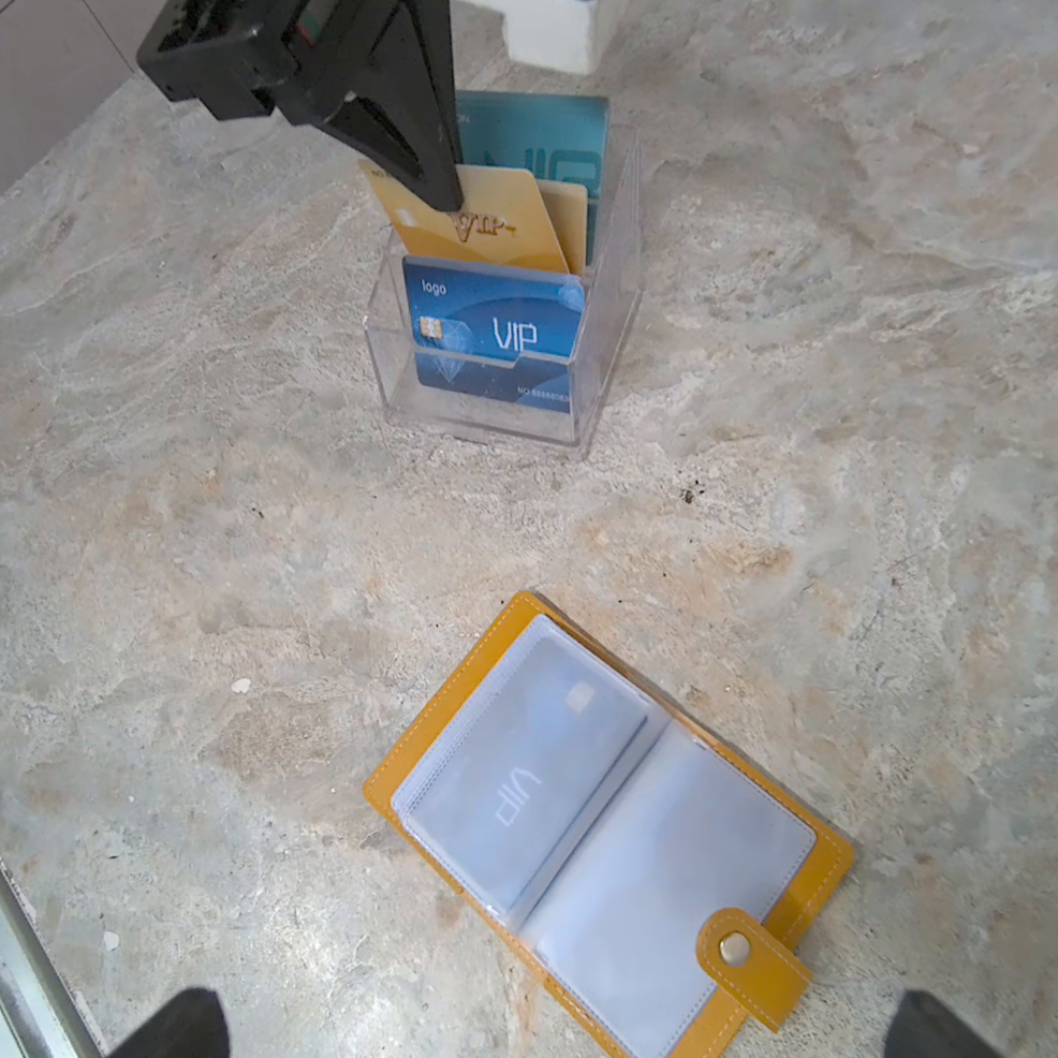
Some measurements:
Does the width of the yellow card holder at <744, 949> fall short of 1.8 inches? Answer yes or no.
no

Is the blue credit card at <523, 130> to the right of the yellow card holder at <744, 949> or to the left of it, in the image?
left

For a robot that picked up the yellow card holder at <744, 949>, which way would it carry it to reach the gold card at <501, 233>, left or right in the frame?
left

To place the gold card at <501, 233> at the yellow card holder at <744, 949>, would a person move it down or up in the picture?
down

Does the blue credit card at <523, 130> need to move down or up in the image so that it reaches the yellow card holder at <744, 949>?
down

